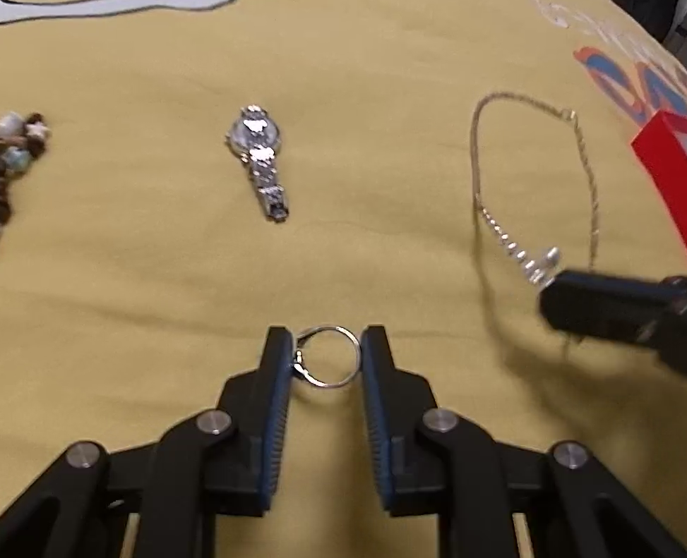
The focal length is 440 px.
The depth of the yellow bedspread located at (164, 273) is 143 millimetres.
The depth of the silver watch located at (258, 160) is 171 millimetres.
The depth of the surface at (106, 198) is 149 millimetres.
